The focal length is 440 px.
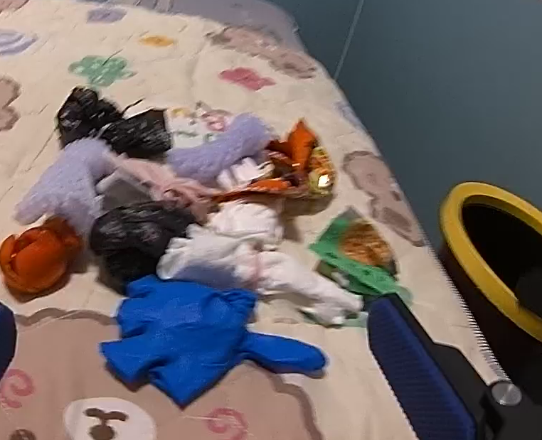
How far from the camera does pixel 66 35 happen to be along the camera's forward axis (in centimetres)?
63.1

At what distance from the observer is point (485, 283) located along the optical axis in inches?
15.24

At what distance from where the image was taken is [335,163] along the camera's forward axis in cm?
51.9

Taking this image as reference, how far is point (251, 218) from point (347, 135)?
0.303 metres

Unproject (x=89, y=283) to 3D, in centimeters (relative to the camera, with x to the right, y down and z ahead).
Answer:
(-12.6, 4.7, 28.8)

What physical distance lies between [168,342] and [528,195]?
29.96 inches

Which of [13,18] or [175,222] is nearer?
[175,222]

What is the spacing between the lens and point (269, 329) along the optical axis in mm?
300

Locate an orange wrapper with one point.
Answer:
(293, 163)

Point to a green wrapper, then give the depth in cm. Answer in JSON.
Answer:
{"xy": [357, 251], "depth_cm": 35.5}

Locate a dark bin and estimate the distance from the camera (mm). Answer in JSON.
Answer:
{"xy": [475, 200], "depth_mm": 539}

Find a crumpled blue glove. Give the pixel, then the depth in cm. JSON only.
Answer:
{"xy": [190, 337], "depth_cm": 24.3}

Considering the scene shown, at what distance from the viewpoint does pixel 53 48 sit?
581mm

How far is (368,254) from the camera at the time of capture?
13.99 inches

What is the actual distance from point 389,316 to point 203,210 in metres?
0.266

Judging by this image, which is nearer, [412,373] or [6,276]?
[412,373]

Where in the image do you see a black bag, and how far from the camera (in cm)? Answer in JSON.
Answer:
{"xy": [132, 237], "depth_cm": 27.0}

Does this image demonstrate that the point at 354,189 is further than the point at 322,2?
No

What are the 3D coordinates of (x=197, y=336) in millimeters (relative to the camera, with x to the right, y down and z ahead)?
(-41, 68, 244)

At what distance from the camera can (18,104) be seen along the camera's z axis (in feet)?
1.433

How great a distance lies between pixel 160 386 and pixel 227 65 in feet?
1.894

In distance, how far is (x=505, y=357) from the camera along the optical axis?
38.9 cm
